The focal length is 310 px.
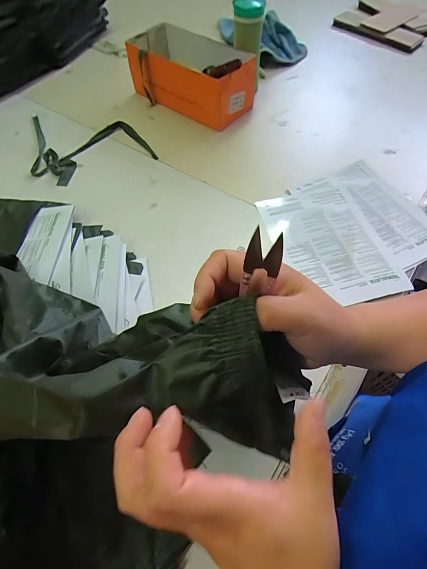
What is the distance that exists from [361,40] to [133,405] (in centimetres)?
139.9

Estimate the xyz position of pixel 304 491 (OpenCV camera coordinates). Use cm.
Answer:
(4.6, 10.6, 14.9)

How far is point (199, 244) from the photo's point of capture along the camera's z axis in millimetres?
607

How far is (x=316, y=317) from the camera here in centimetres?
18.8

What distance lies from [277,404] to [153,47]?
0.925 meters

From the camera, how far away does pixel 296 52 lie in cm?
100.7

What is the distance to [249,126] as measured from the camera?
0.861m

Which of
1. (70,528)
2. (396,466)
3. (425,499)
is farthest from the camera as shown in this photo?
(70,528)

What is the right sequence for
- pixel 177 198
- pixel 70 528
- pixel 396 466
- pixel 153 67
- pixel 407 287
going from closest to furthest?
1. pixel 396 466
2. pixel 70 528
3. pixel 407 287
4. pixel 177 198
5. pixel 153 67

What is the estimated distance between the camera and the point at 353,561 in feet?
0.491

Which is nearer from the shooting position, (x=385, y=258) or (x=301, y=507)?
(x=301, y=507)

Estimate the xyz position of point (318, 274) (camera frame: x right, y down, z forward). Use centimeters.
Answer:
(19.5, -1.7, 57.7)

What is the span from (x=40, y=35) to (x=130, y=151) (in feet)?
1.356

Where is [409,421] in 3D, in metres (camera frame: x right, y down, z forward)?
(0.115, 0.081, 0.173)

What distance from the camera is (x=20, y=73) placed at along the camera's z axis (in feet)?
3.080

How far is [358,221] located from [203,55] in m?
0.577

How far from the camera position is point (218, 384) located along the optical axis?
7.38 inches

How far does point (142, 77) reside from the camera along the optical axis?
0.837 meters

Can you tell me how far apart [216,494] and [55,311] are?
316 mm

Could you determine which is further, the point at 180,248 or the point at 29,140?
the point at 29,140

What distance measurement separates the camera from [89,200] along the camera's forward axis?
0.701 meters

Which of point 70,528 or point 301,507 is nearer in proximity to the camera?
point 301,507

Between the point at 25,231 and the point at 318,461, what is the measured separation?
0.645 meters
